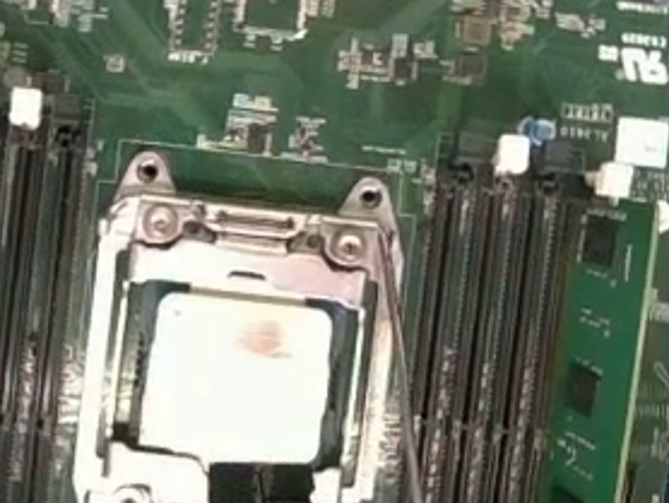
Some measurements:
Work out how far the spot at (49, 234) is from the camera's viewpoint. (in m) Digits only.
0.232
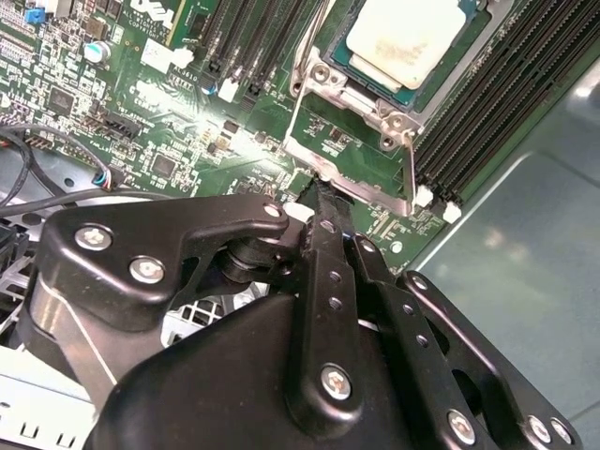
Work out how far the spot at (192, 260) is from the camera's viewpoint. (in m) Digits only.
0.096
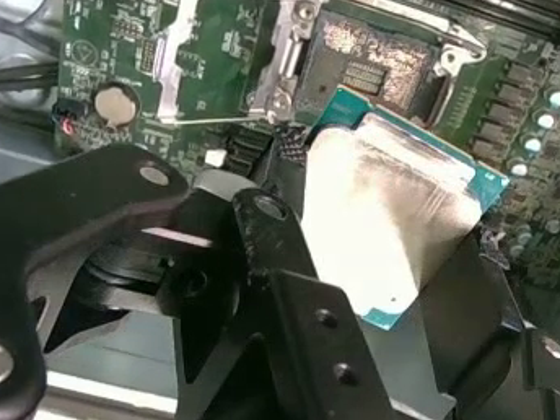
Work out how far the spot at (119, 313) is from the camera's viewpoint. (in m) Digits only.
0.103
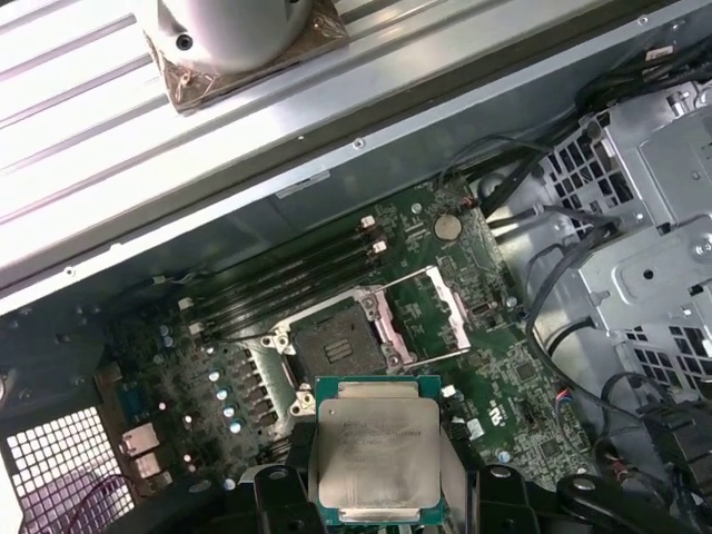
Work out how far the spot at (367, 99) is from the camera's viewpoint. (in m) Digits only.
0.369
